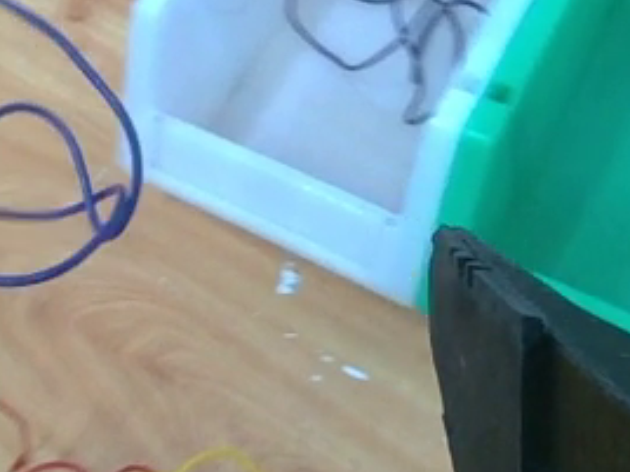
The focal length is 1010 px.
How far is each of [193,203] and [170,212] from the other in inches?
1.30

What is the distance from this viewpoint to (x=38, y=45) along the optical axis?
1.427 ft

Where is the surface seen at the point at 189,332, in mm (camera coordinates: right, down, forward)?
(-47, 34, 373)

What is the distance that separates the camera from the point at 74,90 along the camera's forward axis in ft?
1.387

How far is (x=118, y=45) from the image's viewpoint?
42.8 cm

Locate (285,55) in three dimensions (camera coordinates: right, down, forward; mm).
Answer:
(-12, -74, 407)

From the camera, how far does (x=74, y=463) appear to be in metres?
0.362

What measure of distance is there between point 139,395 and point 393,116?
0.461 ft

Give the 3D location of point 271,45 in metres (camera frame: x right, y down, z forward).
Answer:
(-0.018, -0.078, 0.409)

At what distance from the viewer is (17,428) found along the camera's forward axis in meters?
0.370

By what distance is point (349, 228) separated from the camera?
1.097ft

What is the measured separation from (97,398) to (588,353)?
11.57 inches

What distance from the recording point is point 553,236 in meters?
0.361

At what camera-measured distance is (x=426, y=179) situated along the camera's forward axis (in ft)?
1.016

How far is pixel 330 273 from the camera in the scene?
37.3 centimetres
